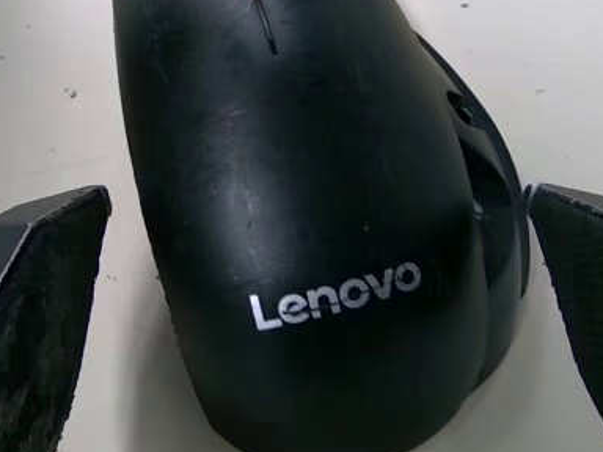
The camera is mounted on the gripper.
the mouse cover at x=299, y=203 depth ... 0.10 meters
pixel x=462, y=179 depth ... 0.11 meters
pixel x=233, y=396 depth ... 0.10 meters
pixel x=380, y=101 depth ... 0.11 meters
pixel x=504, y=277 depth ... 0.12 meters
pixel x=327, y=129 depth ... 0.10 meters
